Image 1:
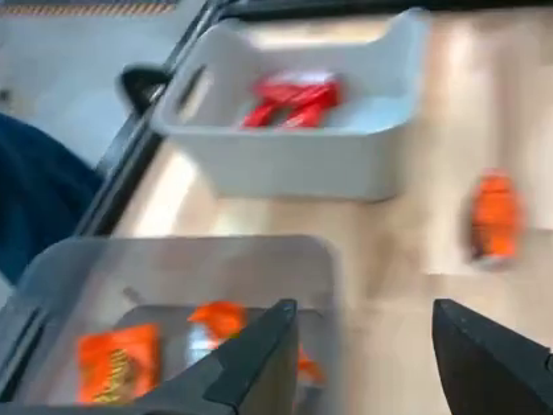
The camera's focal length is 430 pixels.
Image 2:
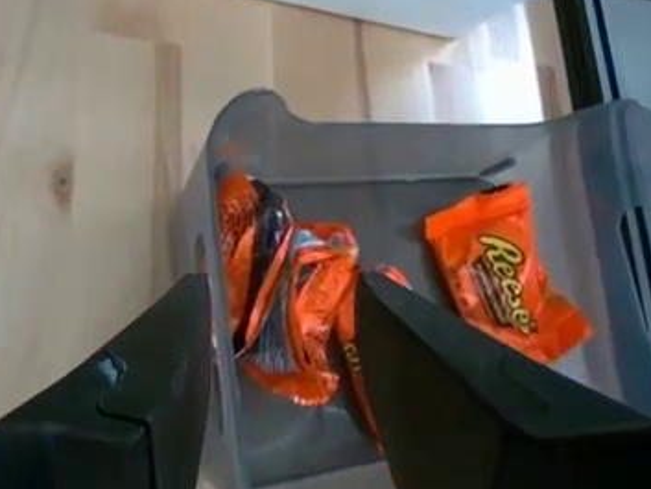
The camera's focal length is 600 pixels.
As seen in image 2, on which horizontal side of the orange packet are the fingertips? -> left
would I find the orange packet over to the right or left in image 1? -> left
